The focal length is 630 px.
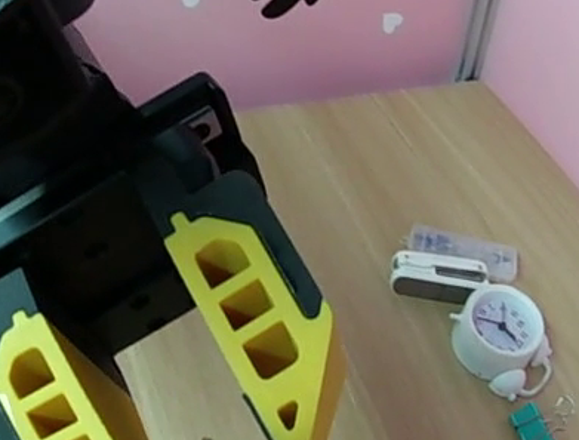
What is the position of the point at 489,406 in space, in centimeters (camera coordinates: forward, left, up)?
(54.1, -19.2, -17.3)

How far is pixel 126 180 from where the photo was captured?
151 mm

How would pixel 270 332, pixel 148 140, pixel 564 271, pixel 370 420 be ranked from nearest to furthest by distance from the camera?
pixel 270 332
pixel 148 140
pixel 370 420
pixel 564 271

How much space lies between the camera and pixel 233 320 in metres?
0.14

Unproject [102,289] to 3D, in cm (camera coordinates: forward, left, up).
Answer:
(16.9, 5.2, -2.0)

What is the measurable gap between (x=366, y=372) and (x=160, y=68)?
0.49 meters

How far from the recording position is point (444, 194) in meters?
0.74

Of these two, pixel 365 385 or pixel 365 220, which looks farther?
pixel 365 220

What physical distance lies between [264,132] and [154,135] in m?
0.64

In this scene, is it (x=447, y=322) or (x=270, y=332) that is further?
(x=447, y=322)

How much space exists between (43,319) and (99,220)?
30mm

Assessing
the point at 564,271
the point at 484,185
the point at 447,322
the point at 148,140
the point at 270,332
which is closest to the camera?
the point at 270,332

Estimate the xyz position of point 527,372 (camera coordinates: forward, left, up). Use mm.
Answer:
(567, -240, -149)

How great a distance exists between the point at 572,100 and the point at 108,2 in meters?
0.63

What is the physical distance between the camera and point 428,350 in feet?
1.91

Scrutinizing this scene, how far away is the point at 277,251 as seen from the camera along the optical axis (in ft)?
0.47

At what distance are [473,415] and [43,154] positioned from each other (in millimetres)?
493

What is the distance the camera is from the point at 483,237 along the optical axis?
27.42 inches

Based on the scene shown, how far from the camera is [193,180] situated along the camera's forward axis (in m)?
0.15

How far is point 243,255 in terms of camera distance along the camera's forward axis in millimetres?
143

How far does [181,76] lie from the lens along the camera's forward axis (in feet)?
2.71

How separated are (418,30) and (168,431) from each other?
2.281 feet
